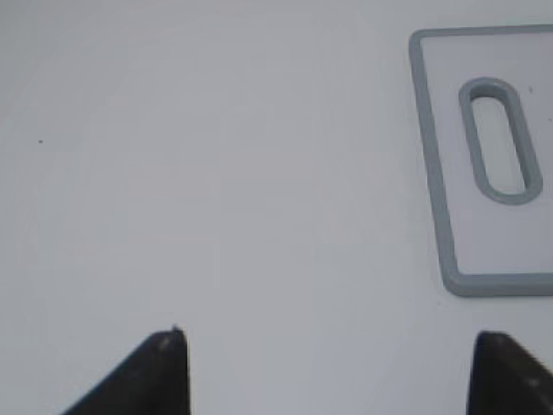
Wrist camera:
Operator: How much extra distance from the camera does the point at (110, 155) have compared with the point at (135, 288)? [millimetres] A rough figure will do.
Robot: 69
Operator: distance camera the point at (262, 106)
[millimetres] A rough figure will do.
Robot: 493
Operator: Say the depth of the point at (26, 93). [millimetres] A rough figure will do.
Robot: 521
Operator: Is the point at (103, 116) less than 200 millimeters from the camera? (yes/no)
Robot: No
Operator: Along the viewing direction, how far away is the point at (400, 85)? [millimetres] A rough figure will do.
Robot: 495
Operator: What distance separates the point at (349, 192) from the camera? [millimetres] A rough figure will do.
Robot: 437
Operator: Distance from the point at (135, 288) to the point at (110, 155)? [millimetres] A rough figure will do.
Robot: 110
